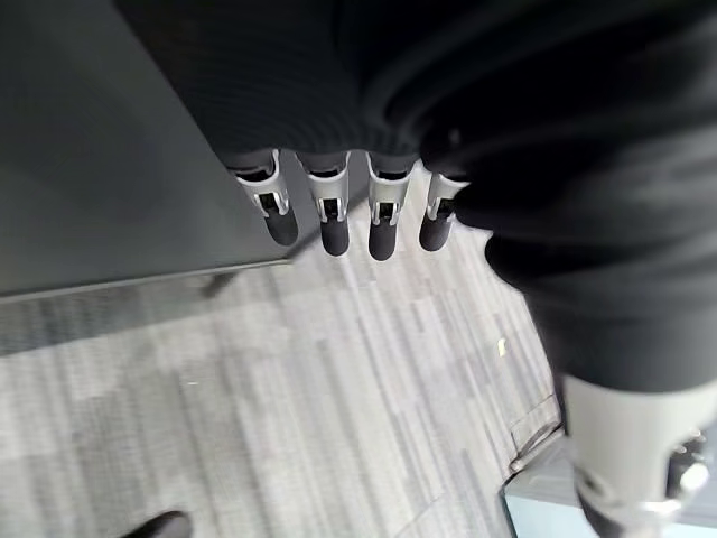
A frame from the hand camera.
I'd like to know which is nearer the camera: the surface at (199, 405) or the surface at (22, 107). Checking the surface at (199, 405) against the surface at (22, 107), the one with less depth is the surface at (22, 107).
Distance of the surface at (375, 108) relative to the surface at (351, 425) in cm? The distance from the surface at (351, 425) to the surface at (375, 108) is 73.1 cm.
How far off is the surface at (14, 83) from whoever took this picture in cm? Looking through the camera, the surface at (14, 83) is about 12.7 cm away.
